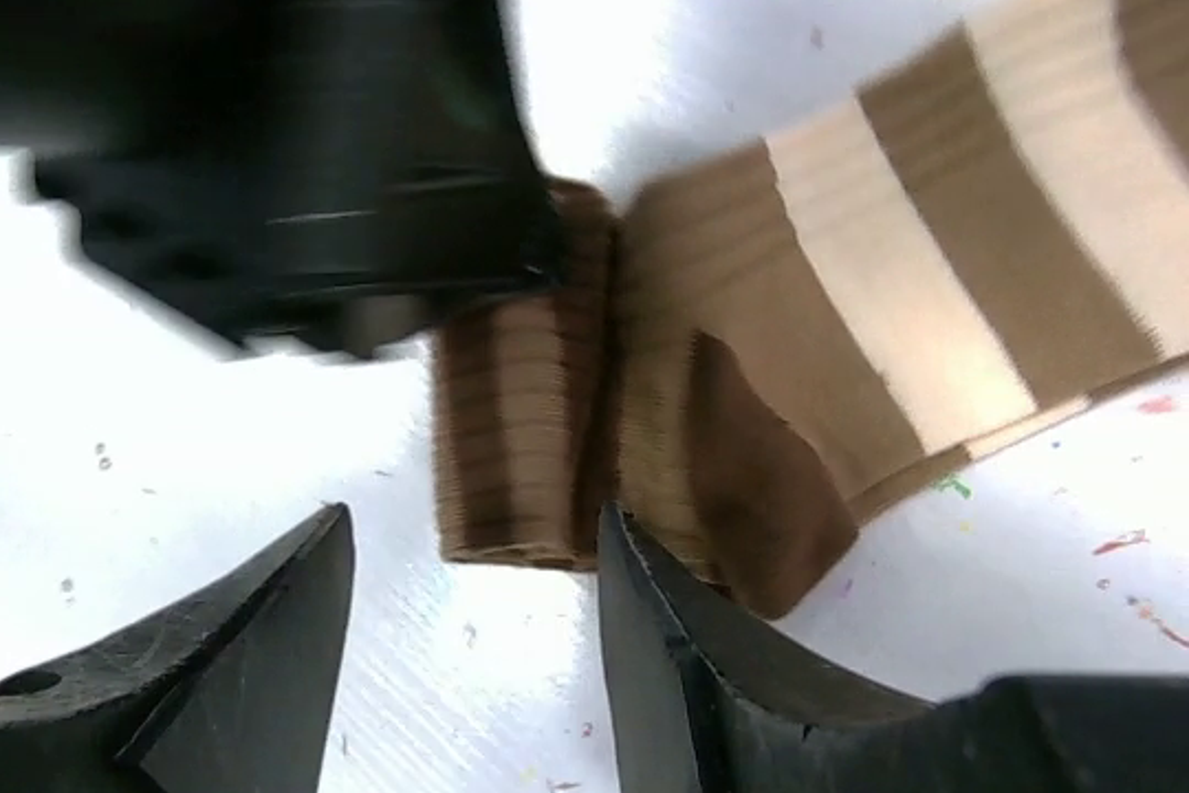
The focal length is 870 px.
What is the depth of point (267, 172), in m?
0.10
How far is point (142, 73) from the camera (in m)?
0.09
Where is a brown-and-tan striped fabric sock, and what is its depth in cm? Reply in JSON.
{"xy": [833, 313], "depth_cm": 18.3}
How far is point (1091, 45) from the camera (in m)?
0.17
